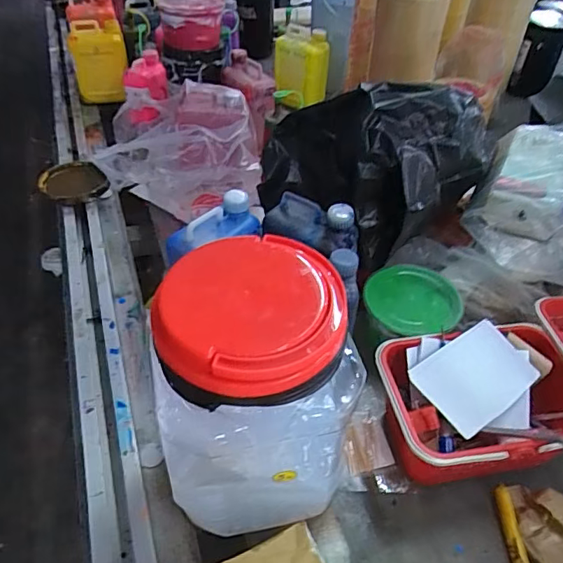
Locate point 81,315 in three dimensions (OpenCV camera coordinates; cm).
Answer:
(-24.4, 4.2, 60.7)

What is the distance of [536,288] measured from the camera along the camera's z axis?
1.978ft

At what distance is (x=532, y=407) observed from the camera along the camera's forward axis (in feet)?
1.608

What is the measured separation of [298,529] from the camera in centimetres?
42.7

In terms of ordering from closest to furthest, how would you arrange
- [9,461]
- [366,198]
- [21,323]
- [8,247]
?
1. [366,198]
2. [9,461]
3. [21,323]
4. [8,247]

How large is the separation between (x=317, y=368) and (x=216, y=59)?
2.320ft

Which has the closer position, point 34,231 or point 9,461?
point 9,461

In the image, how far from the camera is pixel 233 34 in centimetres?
112.6

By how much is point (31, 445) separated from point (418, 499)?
1.244m

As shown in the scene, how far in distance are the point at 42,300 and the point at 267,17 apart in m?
1.169

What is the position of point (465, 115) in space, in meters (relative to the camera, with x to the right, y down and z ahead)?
(0.213, -0.193, 0.572)

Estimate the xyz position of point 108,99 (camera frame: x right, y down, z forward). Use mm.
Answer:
(-359, -378, 1032)

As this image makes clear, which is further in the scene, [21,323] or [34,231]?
[34,231]

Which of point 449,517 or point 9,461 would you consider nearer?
point 449,517

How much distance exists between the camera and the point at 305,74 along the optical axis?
3.375ft

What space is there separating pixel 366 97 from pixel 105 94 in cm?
68.9

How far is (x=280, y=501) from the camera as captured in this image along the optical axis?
0.432 metres

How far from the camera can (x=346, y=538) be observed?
0.457m

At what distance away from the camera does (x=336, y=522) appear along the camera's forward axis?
0.466m

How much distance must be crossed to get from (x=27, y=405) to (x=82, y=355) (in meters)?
1.069

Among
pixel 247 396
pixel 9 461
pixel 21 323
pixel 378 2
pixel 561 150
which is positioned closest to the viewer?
pixel 247 396

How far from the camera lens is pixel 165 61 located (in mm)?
869

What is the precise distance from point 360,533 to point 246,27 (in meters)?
1.199
